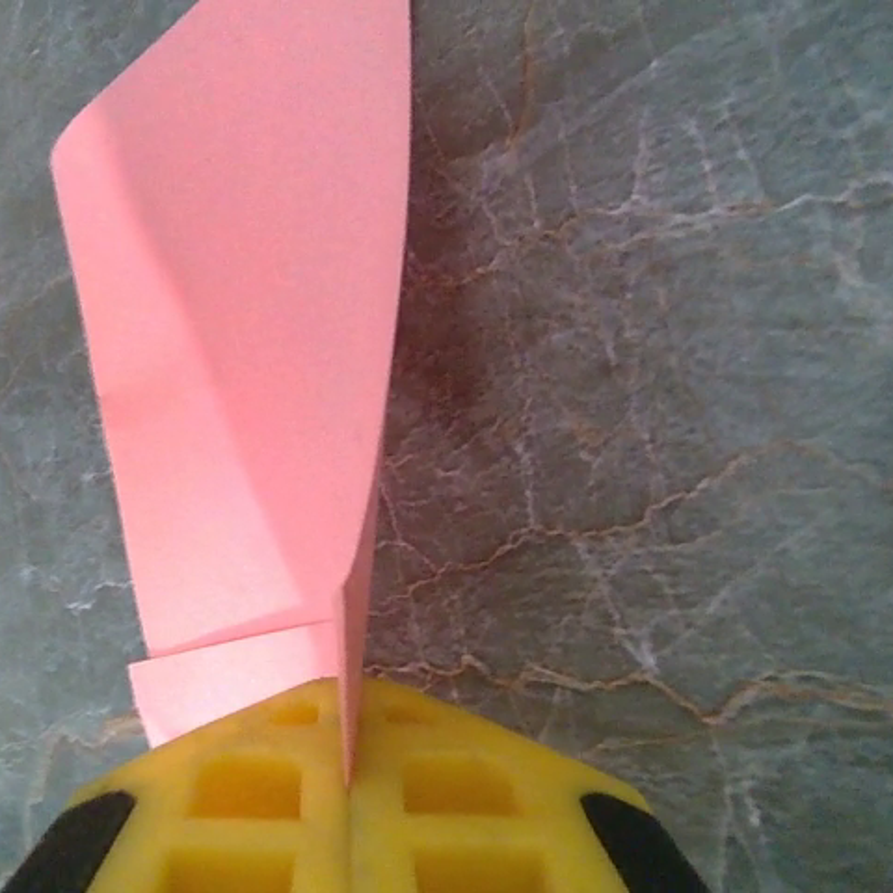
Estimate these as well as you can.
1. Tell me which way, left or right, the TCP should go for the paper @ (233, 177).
Left.
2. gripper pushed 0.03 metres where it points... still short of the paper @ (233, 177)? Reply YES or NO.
YES.
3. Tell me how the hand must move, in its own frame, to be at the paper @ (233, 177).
Left by 0.024 metres / up by 0.057 metres / forward by 0.082 metres.
